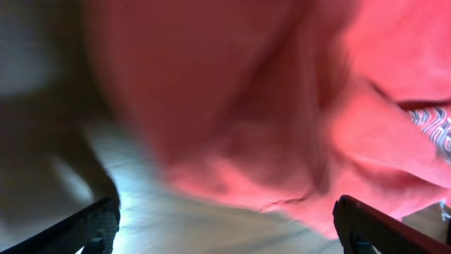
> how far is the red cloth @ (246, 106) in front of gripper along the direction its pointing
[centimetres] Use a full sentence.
Moving straight along its axis, the tool tip reaches the level of the red cloth @ (246, 106) after 3.2 centimetres.
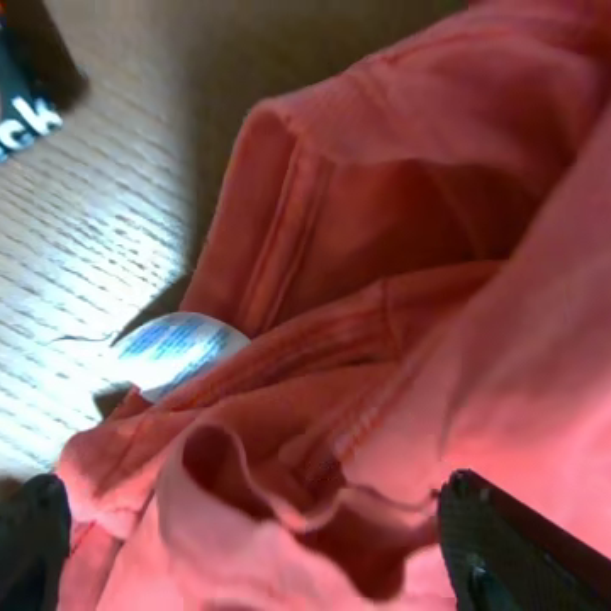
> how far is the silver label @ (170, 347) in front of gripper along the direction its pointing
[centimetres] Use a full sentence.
Moving straight along its axis, the tool tip reaches the level of the silver label @ (170, 347) after 5.7 centimetres.
